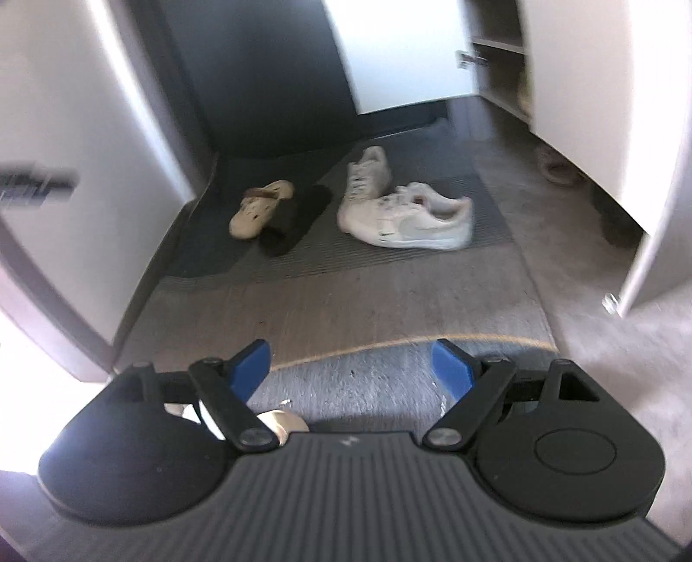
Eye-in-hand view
**Pixel (312, 381) — depth?**
It's 50 centimeters away.

**What's the depth to pixel (258, 33)?**
Its depth is about 87 centimeters.

**Pixel (132, 263) or pixel (312, 115): which one is farther away from the camera?**
Pixel (312, 115) lies farther out.

**Pixel (323, 401): more than 19 centimeters from the lens or not?**
yes

